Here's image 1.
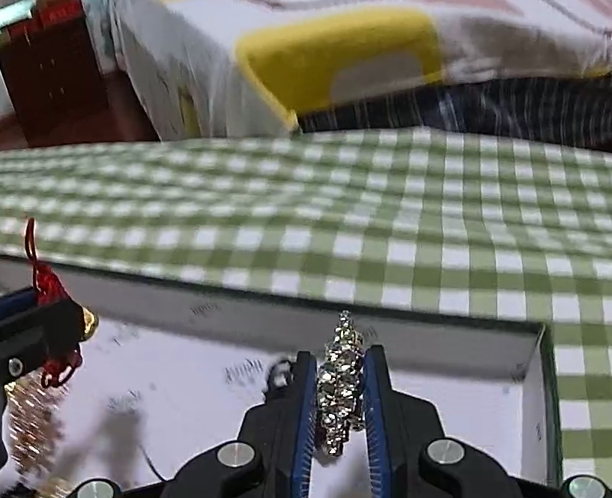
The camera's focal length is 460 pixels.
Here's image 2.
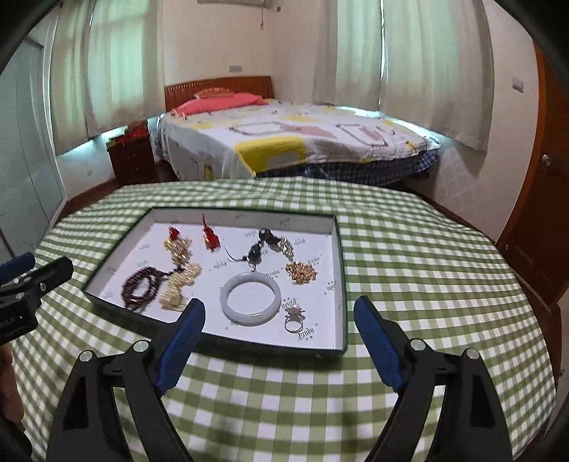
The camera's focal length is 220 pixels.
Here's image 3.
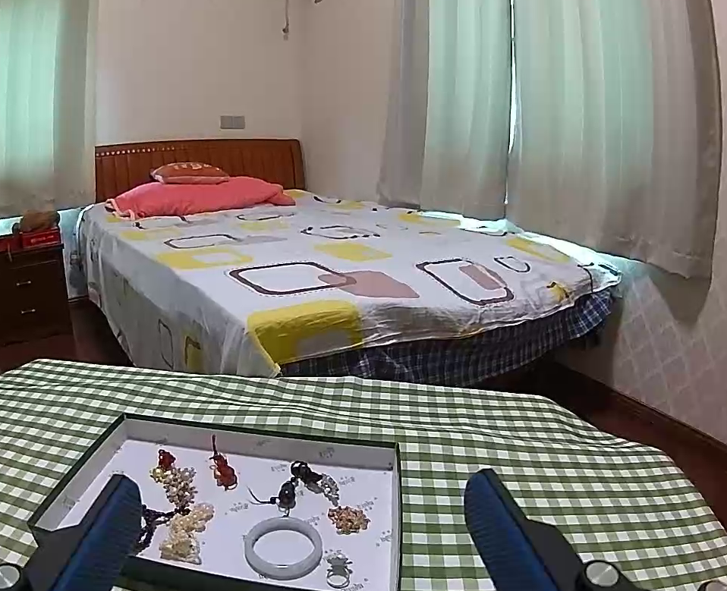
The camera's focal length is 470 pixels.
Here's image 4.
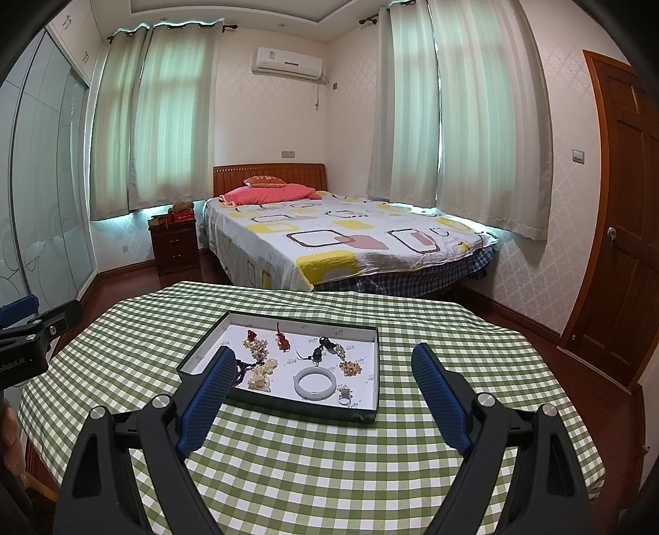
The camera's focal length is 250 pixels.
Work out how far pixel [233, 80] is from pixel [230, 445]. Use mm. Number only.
3120
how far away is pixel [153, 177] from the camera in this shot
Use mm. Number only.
1906
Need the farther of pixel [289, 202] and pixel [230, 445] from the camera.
pixel [289, 202]
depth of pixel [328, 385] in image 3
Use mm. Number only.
709
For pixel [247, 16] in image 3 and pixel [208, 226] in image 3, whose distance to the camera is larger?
pixel [247, 16] in image 3
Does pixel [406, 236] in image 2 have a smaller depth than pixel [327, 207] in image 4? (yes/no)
Yes.
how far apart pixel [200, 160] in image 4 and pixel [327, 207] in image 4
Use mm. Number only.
1433
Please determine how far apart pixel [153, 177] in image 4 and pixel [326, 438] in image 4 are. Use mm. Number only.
2623
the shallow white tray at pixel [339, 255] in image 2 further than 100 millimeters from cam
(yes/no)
Yes.
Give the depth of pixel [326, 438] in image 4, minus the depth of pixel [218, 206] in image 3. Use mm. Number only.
-1934
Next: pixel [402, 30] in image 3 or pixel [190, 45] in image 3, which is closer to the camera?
pixel [402, 30] in image 3
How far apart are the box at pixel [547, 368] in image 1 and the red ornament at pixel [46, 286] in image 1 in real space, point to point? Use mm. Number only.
191
